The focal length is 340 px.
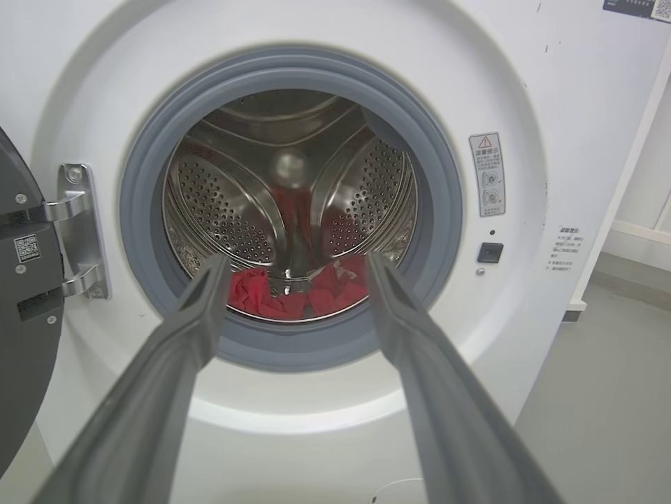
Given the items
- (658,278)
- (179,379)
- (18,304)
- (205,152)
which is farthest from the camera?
(658,278)

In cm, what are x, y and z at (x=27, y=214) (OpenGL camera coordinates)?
(-25.2, 3.0, -25.3)

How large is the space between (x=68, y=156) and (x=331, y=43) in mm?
254

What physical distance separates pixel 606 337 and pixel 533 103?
1.149 meters

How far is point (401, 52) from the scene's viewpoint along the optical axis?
284mm

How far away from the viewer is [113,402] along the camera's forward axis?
0.061 meters

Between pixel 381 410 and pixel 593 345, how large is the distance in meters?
0.979

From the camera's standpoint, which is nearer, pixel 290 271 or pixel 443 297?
pixel 443 297

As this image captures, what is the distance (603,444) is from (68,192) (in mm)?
1040

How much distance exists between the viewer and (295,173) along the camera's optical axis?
70.6 centimetres

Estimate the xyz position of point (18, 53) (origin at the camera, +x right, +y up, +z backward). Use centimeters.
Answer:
(-24.8, 15.6, -23.3)

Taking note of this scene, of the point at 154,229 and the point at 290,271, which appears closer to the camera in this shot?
the point at 154,229

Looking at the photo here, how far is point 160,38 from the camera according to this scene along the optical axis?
0.846ft

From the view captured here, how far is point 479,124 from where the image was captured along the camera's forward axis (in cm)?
31.8

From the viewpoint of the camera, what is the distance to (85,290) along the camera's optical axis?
310mm

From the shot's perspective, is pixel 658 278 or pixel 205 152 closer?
pixel 205 152

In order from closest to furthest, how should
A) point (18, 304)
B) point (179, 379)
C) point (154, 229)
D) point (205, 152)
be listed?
point (179, 379) → point (18, 304) → point (154, 229) → point (205, 152)

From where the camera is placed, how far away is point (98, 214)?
0.311 meters

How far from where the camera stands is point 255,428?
1.389ft

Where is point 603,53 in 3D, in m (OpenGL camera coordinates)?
(0.221, 0.164, -0.287)

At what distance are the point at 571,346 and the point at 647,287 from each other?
23.75 inches

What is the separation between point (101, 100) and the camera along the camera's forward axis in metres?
0.271

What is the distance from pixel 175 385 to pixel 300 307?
0.553m
